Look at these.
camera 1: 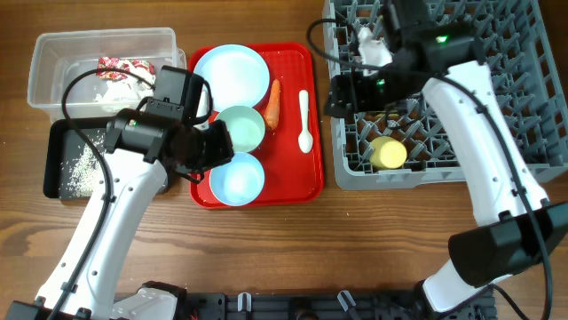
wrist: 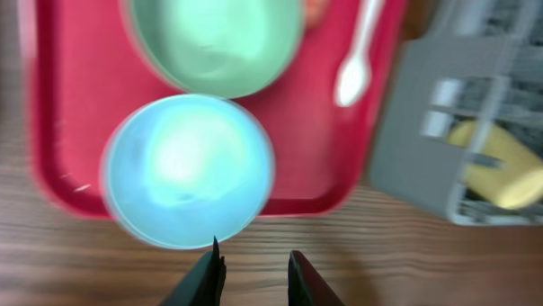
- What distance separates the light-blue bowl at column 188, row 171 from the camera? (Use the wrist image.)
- ~24.8 cm
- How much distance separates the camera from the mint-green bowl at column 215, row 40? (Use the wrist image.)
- ~24.0 cm
